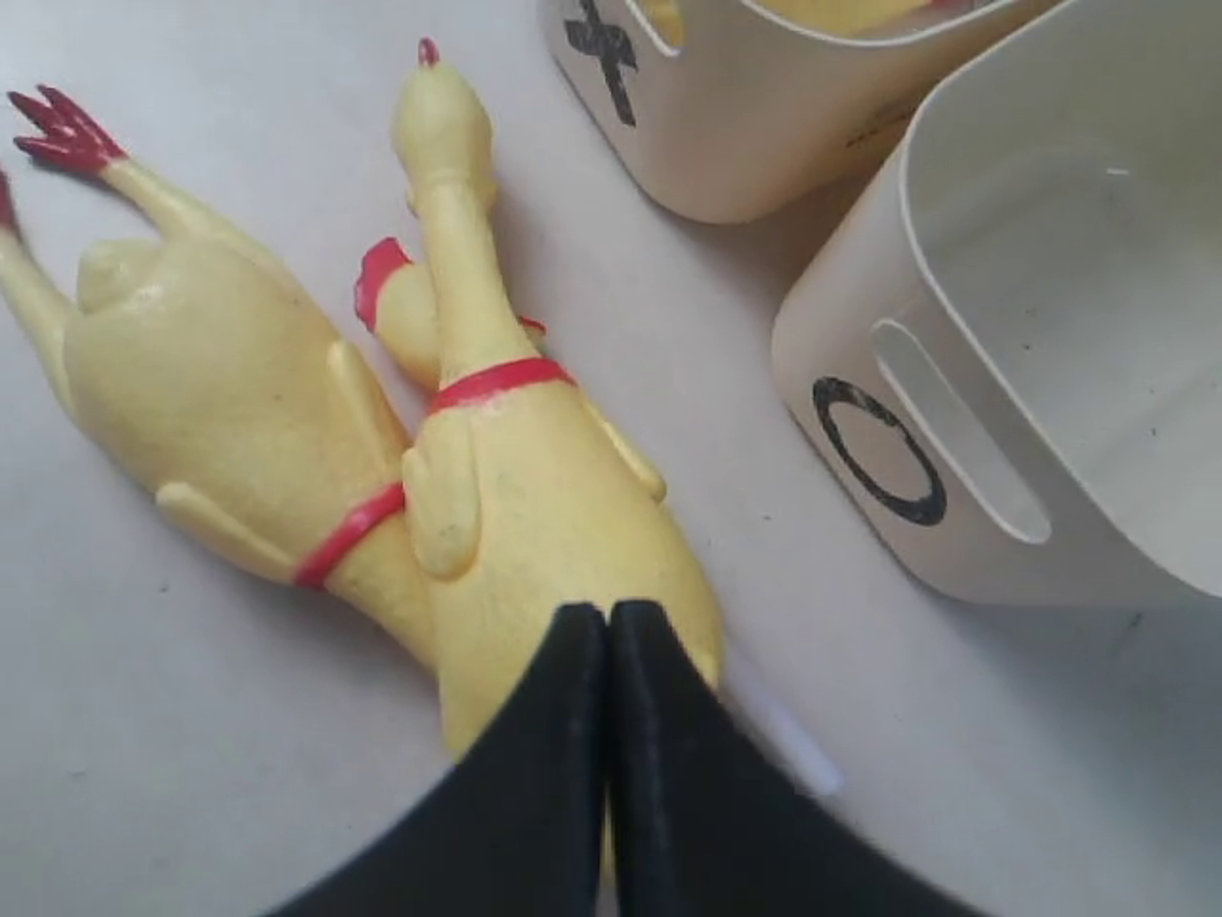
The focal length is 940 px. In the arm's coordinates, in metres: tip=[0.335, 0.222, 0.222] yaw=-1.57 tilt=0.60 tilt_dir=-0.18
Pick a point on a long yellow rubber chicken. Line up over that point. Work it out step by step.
Long yellow rubber chicken: pixel (537, 514)
Spot straight below the gripper: (513, 649)
Offset right in the image ≈ 0.001 m
Offset up in the image ≈ 0.038 m
Image right, in the arm's axes = (cos(yaw), sin(yaw)) = (cos(-1.57), sin(-1.57)) = (0.001, -1.000)
Image up, in the arm's axes = (-sin(yaw), cos(yaw)) = (1.000, 0.001)
Move = offset right × image right + offset up × image up = 0.001 × (0.001, -1.000) + 0.038 × (1.000, 0.001) = (0.038, -0.001) m
Target = tip + move = (0.335, 0.222) + (0.038, -0.001) = (0.373, 0.221) m
Distance to move = √(0.038² + (-0.001)²) = 0.038 m
Lined up already (within 0.02 m)? 0.038 ≥ 0.02, so no
